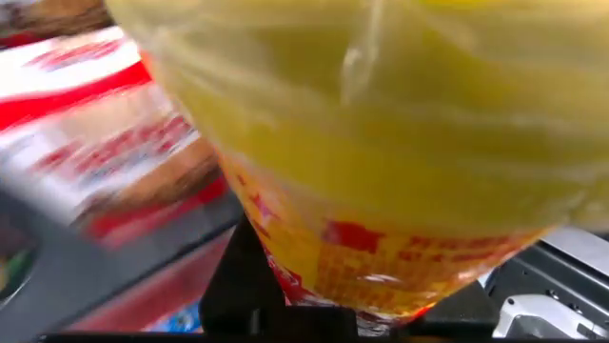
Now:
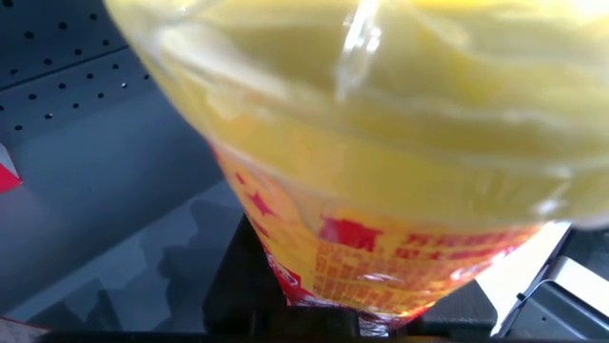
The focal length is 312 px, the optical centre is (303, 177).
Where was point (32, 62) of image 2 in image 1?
out of view
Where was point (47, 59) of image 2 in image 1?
out of view
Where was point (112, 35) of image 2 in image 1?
out of view
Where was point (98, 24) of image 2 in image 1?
out of view
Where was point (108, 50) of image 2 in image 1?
out of view
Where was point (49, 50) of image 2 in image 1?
out of view
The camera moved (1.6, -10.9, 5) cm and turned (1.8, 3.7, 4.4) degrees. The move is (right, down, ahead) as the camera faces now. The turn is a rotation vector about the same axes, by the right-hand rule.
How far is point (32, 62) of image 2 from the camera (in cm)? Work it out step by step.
Same point in image 1: out of view, so can't triangulate
Estimated depth ≈ 25.9 cm
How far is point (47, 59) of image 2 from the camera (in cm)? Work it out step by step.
Same point in image 1: out of view, so can't triangulate
Estimated depth ≈ 26.5 cm
